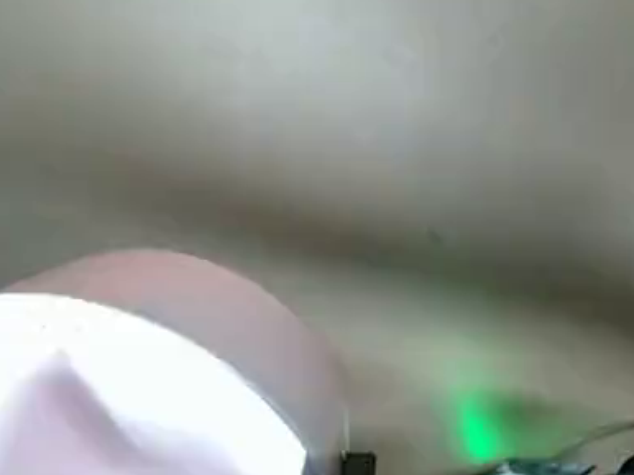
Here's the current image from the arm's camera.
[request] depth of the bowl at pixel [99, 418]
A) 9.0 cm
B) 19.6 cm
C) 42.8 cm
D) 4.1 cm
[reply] B)
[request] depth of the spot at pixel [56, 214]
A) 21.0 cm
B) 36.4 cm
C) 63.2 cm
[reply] B)
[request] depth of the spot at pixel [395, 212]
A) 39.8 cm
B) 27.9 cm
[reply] A)
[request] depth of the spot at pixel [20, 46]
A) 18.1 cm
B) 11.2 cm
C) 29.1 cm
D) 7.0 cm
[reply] C)
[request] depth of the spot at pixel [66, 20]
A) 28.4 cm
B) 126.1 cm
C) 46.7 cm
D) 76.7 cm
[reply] A)
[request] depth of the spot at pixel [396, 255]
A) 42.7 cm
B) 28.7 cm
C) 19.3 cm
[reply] A)
